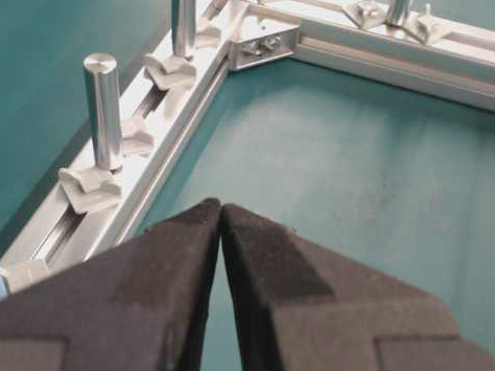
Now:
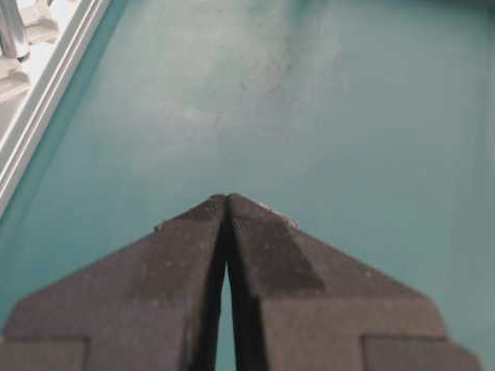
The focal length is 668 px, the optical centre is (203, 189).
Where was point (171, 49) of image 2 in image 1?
[261, 174]
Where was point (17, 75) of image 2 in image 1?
[109, 187]
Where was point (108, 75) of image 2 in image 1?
[195, 195]
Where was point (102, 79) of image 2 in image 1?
[189, 198]
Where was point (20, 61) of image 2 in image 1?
[112, 173]
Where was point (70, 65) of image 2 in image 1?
[159, 182]
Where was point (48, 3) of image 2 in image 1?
[143, 119]
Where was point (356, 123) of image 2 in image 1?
[457, 265]
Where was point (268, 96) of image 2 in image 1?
[363, 230]
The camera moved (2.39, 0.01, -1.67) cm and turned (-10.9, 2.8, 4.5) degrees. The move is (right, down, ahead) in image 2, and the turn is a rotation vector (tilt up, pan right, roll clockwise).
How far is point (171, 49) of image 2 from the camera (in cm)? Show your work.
Match in image 1: (261, 174)
Lens distortion: small
Corrected for the turn = (261, 174) rotated by (10.9, -2.8, -4.5) degrees = (223, 42)
Disparity in x = 223 − 171 = 52 px
Pixels from centre = 223 − 203 = 20 px
Depth = (focal length × move right − pixels from centre × move ahead) / disparity = (668 × 2.39 − 20 × (-1.67)) / 52 = (1596.52 − (-33.4)) / 52 = 1629.92 / 52 = 31.3 cm
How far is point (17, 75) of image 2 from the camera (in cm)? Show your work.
Match in image 1: (109, 187)
Lens distortion: small
Corrected for the turn = (109, 187) rotated by (10.9, -2.8, -4.5) degrees = (68, 67)
Disparity in x = 68 − 17 = 51 px
Pixels from centre = 68 − 203 = -135 px
Depth = (focal length × move right − pixels from centre × move ahead) / disparity = (668 × 2.39 − (-135) × (-1.67)) / 51 = (1596.52 − 225.45) / 51 = 1371.07 / 51 = 26.9 cm
